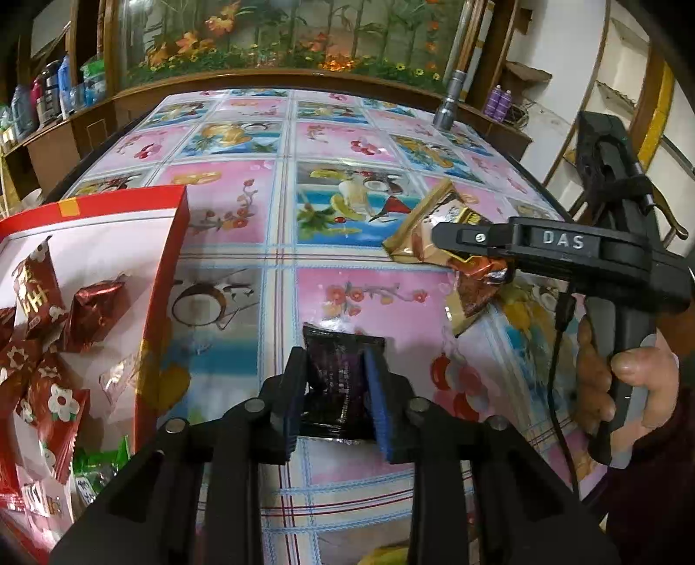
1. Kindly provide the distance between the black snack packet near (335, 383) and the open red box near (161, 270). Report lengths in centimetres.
It's about 10.4 cm.
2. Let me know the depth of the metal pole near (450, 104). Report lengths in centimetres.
45.2 cm from the camera.
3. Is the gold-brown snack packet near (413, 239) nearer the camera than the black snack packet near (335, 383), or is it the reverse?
It looks like the black snack packet is nearer.
